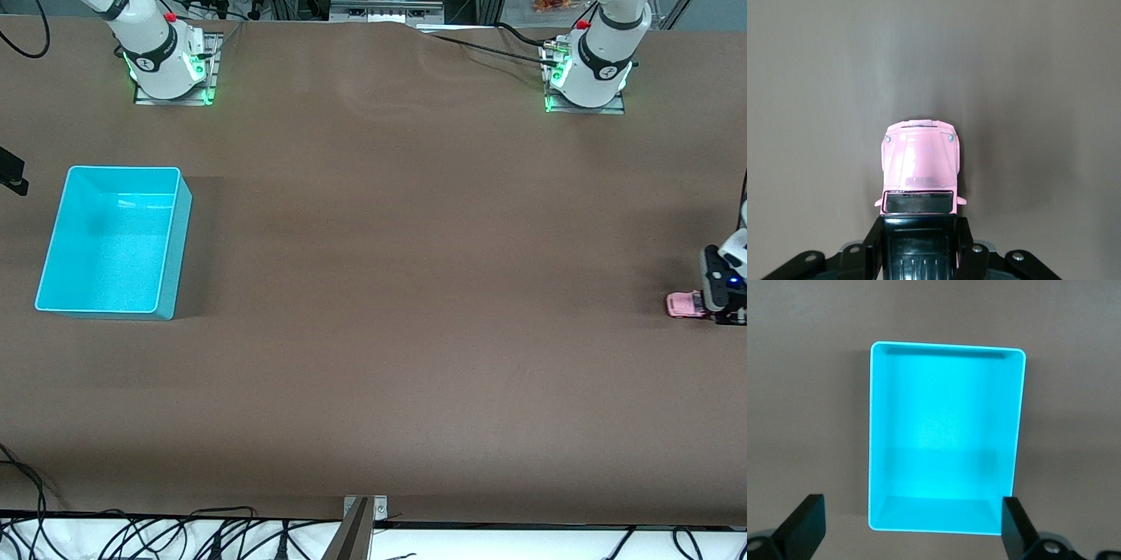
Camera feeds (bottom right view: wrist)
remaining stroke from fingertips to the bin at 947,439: 38 centimetres
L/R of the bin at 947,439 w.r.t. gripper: right
